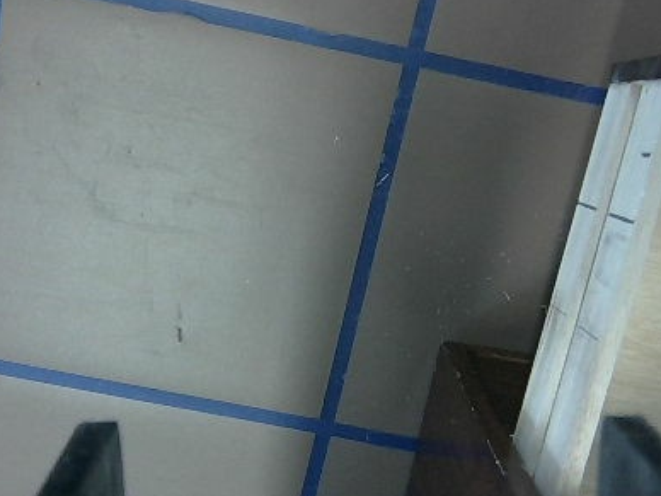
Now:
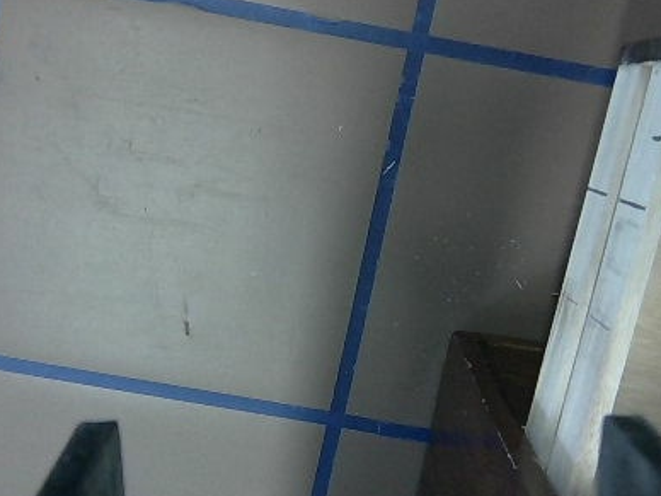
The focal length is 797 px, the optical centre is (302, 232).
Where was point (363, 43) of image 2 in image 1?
[360, 57]
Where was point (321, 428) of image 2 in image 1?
[310, 436]
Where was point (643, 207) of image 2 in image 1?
[631, 221]
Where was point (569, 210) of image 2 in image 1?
[559, 225]
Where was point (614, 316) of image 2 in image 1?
[602, 326]
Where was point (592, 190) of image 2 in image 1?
[581, 204]
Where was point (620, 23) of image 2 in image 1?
[611, 43]
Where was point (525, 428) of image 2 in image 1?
[513, 436]
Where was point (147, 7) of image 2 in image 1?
[149, 17]
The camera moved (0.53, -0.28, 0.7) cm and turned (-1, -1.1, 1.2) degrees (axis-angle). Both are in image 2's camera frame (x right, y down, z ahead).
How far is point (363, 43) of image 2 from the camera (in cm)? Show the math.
Same point in image 1: (360, 57)
Lens distortion: small
Corrected for the turn = (360, 57) rotated by (1, 1.1, -1.2) degrees = (372, 41)
Shift in x = 372 - 363 = 9 px, too small to triangulate
Estimated depth ≈ 44.1 cm
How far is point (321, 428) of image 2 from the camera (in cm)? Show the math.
Same point in image 1: (310, 436)
Lens distortion: small
Corrected for the turn = (310, 436) rotated by (1, 1.1, -1.2) degrees = (329, 421)
Shift in x = 329 - 321 = 8 px, too small to triangulate
Estimated depth ≈ 50.3 cm
